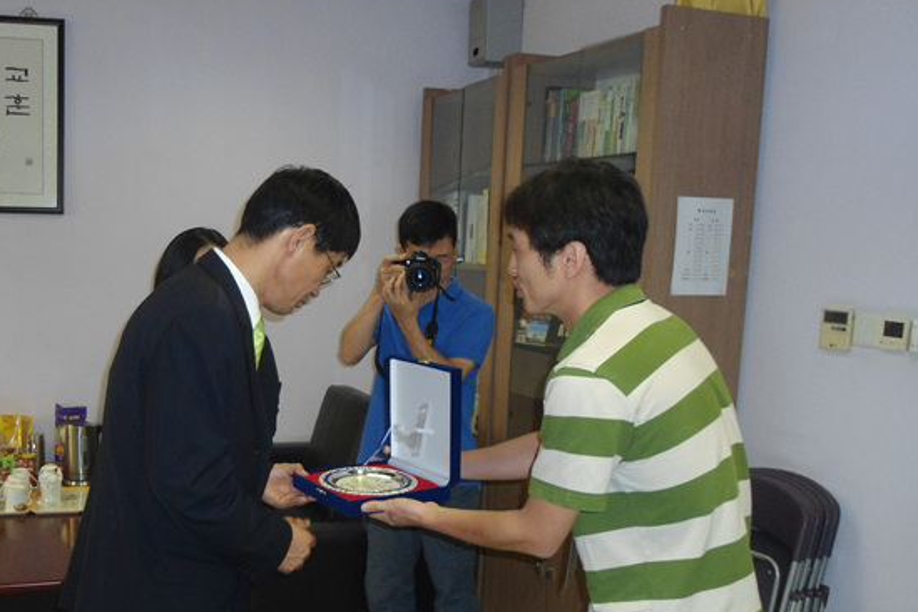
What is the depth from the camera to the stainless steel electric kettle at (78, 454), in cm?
445.0
